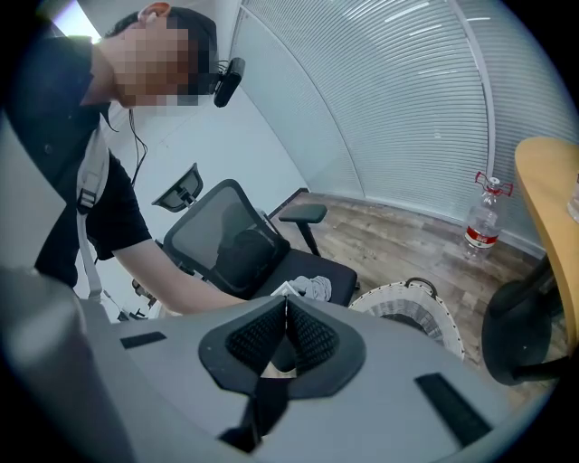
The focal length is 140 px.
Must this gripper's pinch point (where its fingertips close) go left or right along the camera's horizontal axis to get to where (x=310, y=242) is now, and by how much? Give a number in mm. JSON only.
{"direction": "right", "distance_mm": 117}

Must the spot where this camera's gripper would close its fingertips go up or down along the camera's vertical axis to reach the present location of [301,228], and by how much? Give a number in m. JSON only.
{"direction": "up", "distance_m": 0.062}

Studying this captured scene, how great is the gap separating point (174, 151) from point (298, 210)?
2.345m

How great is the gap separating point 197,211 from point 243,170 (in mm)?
1658

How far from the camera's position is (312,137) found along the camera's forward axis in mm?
1370

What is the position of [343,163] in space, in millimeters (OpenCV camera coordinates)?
(582, -715, 1309)

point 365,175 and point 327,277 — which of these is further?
point 365,175

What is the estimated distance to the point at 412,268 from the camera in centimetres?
70.7

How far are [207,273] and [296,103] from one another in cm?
171.5

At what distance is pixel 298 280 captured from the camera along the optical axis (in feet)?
1.957

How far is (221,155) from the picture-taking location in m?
1.848

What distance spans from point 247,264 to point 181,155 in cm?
211.5

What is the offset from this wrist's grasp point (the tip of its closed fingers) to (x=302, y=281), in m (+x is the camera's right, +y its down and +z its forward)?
(0.068, 0.171, 0.463)

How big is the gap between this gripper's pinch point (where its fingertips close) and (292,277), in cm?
61.8

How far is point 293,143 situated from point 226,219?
1.602m

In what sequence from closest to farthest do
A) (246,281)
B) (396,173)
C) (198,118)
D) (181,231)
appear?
(181,231), (246,281), (396,173), (198,118)

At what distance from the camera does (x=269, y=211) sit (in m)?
2.485

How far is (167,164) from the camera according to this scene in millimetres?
1563

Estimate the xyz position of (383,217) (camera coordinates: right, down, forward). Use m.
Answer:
(0.892, -0.121, 1.133)

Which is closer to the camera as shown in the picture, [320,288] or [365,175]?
[320,288]

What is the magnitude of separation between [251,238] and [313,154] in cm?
140.8

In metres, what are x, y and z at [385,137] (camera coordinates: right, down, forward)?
(0.715, -0.680, 0.761)

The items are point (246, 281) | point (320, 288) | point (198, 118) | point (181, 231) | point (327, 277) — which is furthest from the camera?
point (198, 118)

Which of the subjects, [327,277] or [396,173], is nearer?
[327,277]

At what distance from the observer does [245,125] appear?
1.786 metres

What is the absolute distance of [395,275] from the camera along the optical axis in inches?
29.77

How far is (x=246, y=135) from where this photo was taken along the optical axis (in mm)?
1854
